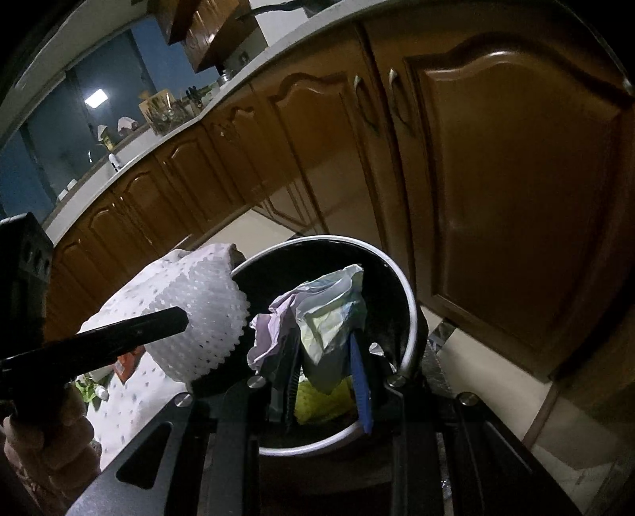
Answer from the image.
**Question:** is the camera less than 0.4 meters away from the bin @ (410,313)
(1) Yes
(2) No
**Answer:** (1)

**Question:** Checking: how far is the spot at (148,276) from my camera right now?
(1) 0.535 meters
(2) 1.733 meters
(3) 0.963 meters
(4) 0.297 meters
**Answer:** (1)

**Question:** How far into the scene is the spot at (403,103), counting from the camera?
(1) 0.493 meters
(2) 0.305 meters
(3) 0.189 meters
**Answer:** (2)

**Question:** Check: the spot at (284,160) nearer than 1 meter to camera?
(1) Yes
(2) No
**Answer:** (1)

